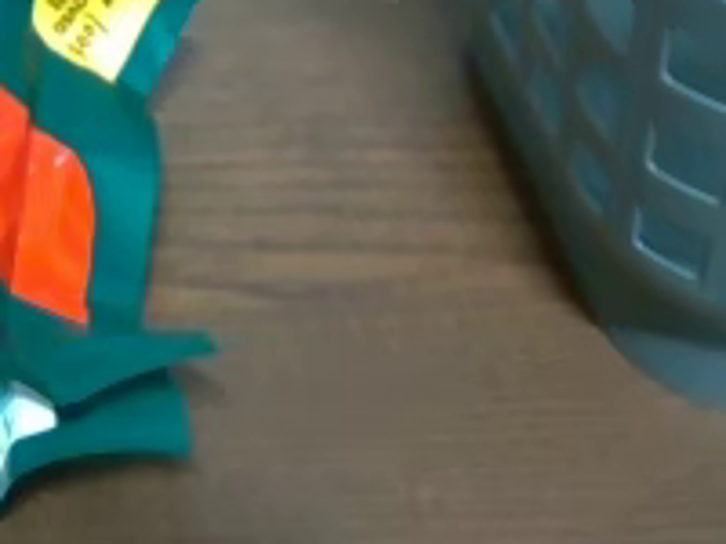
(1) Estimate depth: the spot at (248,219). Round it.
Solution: Maybe 35 centimetres.
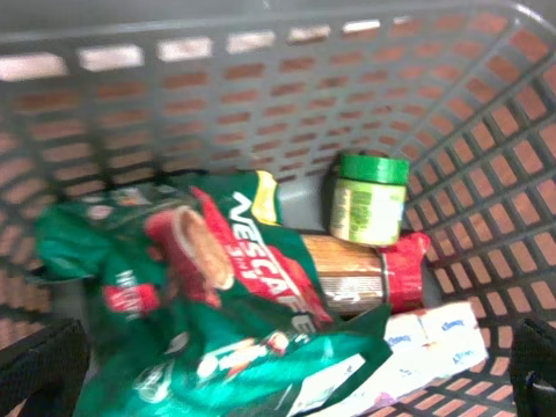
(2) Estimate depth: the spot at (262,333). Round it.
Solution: Maybe 20 centimetres.
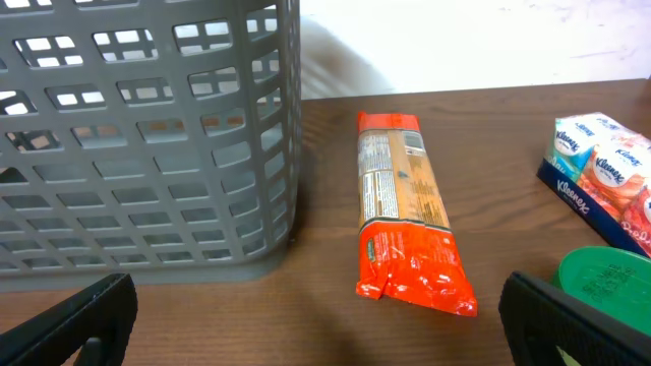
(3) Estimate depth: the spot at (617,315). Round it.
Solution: Maybe 17 centimetres.
